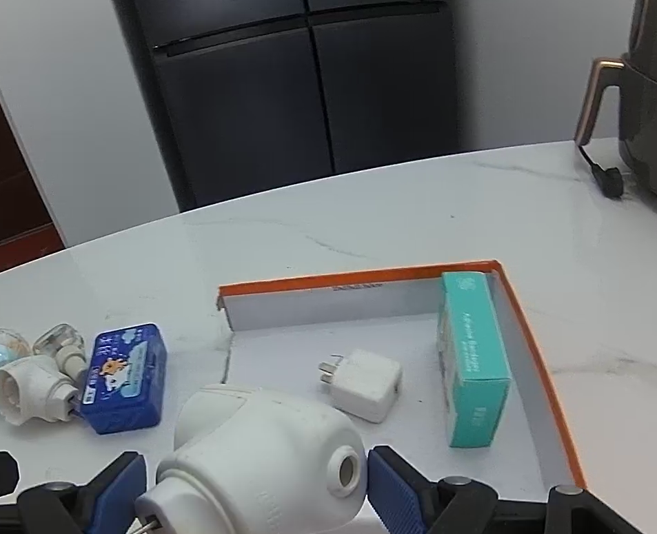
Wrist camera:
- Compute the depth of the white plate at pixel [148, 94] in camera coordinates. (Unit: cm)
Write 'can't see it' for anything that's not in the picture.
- can't see it
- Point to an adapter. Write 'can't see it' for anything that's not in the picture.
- [364, 383]
